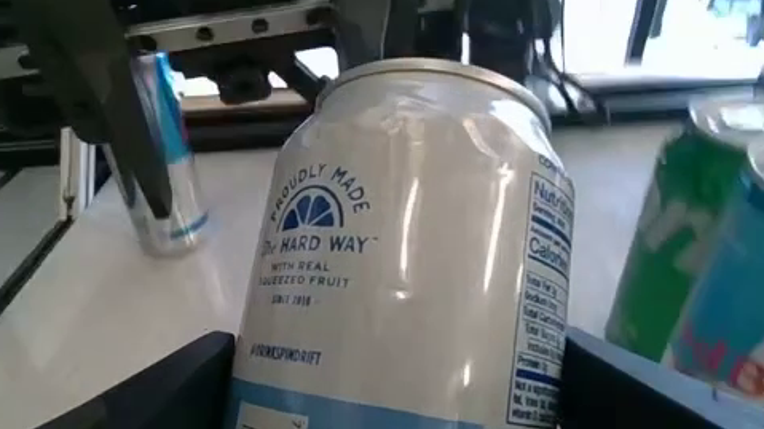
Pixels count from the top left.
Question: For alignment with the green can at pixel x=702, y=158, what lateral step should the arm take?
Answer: 0.117 m to the right, more or less.

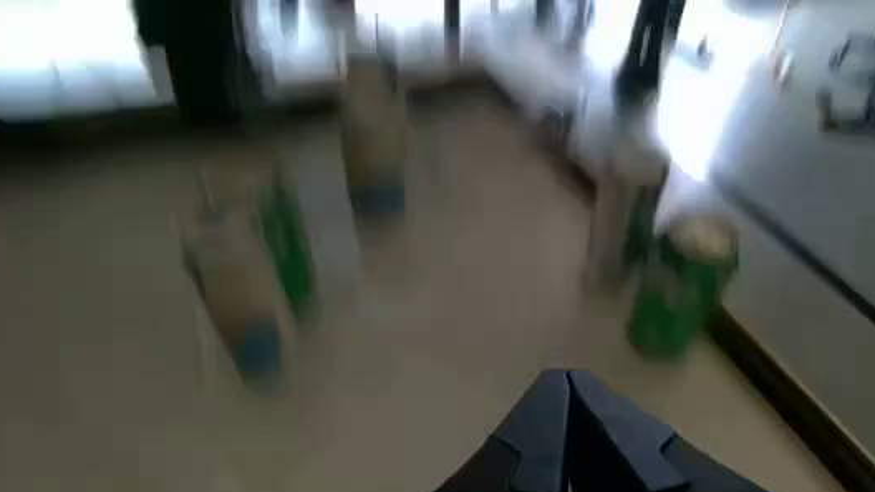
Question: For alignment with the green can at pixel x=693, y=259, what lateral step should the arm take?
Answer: 0.111 m to the right, more or less.

